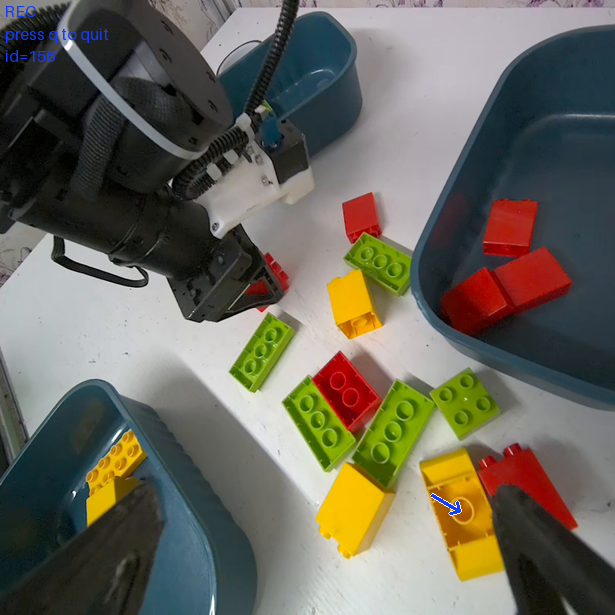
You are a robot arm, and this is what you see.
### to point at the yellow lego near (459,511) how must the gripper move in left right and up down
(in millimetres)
83 to the right; 105 down

